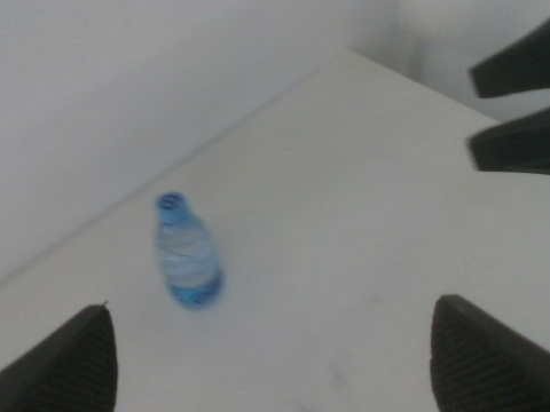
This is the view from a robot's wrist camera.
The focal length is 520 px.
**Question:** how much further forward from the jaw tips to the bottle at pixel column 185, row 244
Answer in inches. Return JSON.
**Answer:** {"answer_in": 14.1}

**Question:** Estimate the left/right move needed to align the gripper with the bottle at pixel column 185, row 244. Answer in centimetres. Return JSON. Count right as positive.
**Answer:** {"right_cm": -7.3}

